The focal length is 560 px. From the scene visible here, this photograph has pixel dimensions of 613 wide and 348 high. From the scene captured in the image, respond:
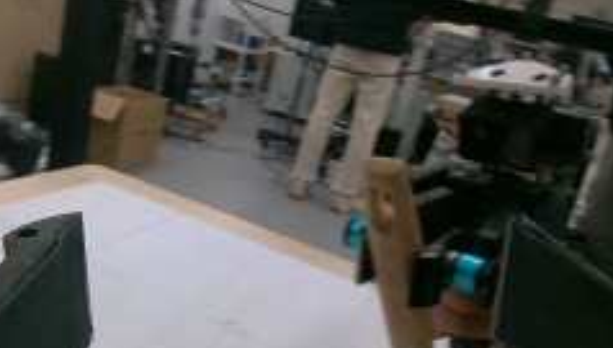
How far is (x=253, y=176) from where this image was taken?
321.6 centimetres

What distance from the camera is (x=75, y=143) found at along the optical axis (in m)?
1.447

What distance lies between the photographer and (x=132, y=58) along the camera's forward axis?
3.618 metres

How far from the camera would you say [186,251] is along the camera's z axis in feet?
1.915

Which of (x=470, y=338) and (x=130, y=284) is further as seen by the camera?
(x=130, y=284)

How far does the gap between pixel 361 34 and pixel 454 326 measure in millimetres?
2669

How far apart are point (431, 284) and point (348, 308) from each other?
33.7 cm

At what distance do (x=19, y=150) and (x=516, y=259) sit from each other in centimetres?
249.5

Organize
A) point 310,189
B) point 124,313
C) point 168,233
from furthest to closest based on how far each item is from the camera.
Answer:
point 310,189 → point 168,233 → point 124,313

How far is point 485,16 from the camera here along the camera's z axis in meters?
1.107

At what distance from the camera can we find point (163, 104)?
2.883 m

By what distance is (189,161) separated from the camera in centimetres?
317.5

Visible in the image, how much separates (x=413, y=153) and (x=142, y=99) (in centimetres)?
186.9

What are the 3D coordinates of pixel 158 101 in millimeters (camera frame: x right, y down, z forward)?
(-764, -370, 2838)

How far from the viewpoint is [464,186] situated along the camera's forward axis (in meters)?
0.303

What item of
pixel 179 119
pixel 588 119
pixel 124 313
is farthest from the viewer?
pixel 179 119

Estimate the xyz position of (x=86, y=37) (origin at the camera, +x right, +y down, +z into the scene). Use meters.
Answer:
(-0.555, -0.345, 1.379)

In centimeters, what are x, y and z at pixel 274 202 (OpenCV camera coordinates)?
(-17.2, 14.7, 287.7)

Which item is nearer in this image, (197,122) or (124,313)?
(124,313)

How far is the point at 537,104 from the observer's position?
0.951ft

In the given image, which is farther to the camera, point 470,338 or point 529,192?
point 470,338

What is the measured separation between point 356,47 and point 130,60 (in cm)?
158.0

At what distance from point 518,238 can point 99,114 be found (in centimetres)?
267.8
